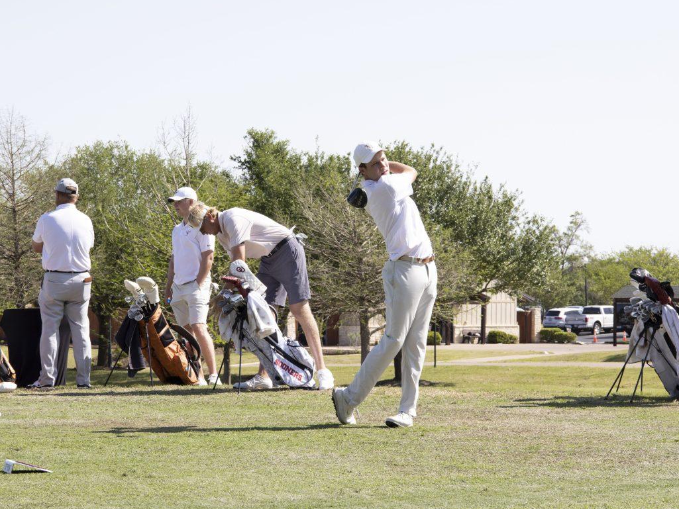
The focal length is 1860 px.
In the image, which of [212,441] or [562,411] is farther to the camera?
[562,411]

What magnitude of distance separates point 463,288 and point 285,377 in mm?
48250

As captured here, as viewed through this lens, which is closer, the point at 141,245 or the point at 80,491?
the point at 80,491

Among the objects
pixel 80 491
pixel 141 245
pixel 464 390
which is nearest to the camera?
pixel 80 491

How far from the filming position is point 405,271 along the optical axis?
12814 millimetres

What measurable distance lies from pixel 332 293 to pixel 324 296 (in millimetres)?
448

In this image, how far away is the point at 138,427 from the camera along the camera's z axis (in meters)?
13.4

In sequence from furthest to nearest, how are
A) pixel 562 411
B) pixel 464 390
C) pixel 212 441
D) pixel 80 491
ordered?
pixel 464 390 > pixel 562 411 > pixel 212 441 > pixel 80 491

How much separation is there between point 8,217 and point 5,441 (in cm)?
5617

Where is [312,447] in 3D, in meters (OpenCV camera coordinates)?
(-0.17, 1.19, 11.45)

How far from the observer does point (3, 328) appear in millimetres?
21318

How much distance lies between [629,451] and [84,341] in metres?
10.6

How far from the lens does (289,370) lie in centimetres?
1798

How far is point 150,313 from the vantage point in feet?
65.8

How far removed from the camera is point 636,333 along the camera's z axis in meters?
17.5

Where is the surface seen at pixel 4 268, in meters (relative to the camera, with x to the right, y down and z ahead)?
(-12.13, 0.50, 67.40)

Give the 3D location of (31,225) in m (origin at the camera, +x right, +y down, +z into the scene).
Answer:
(-11.22, -1.06, 67.71)

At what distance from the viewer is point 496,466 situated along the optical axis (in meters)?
10.1

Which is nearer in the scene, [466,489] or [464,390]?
[466,489]

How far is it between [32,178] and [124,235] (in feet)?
24.5

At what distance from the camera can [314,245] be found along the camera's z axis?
206 feet

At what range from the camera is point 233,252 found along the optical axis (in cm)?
1736

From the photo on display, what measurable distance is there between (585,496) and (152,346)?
1226cm
